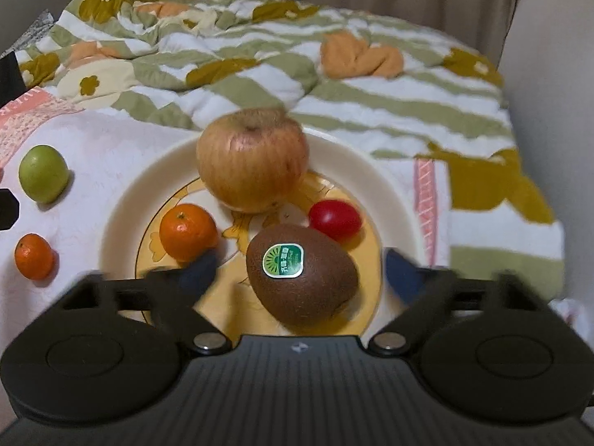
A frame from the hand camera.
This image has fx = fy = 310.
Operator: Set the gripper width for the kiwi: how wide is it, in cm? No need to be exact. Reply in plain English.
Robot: Probably around 6 cm.
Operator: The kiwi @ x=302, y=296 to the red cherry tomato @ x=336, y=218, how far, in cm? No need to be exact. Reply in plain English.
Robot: About 6 cm, straight-line.
